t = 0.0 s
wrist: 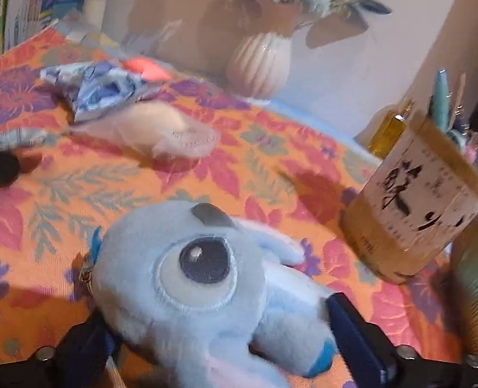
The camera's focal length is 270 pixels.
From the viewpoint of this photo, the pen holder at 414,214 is 6 inches away.
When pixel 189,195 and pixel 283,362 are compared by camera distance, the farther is pixel 189,195.
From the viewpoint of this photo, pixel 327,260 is 7 inches away.
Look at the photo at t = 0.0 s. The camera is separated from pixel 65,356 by 2 inches.
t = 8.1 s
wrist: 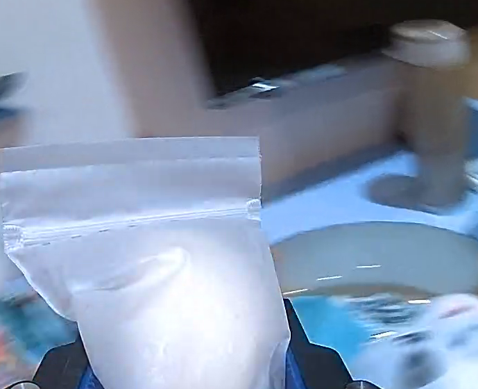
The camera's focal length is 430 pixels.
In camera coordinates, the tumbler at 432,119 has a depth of 16 inches.
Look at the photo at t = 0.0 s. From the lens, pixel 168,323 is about 3 inches away.
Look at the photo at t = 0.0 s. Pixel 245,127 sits 12 inches from the camera.
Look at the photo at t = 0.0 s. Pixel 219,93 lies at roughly 15 inches from the camera.
